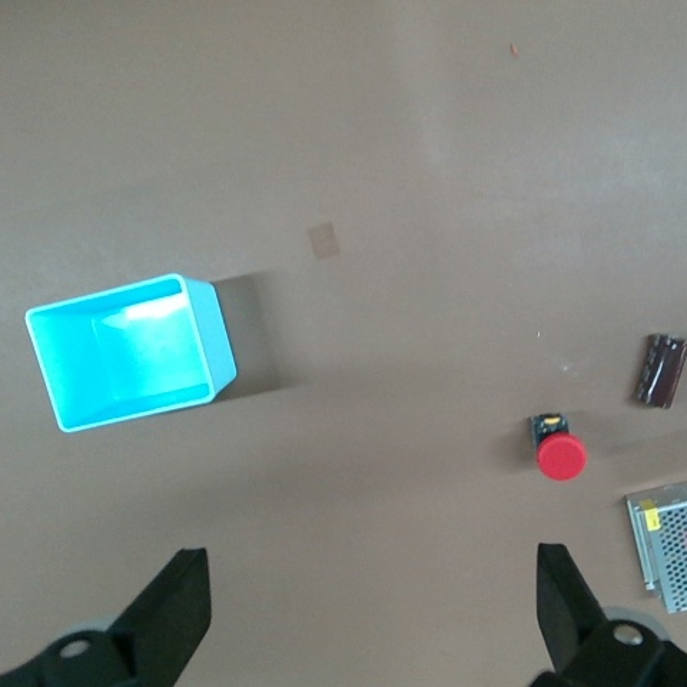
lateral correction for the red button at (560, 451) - right
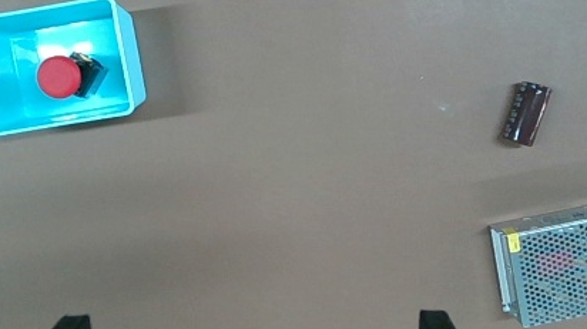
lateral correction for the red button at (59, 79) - left
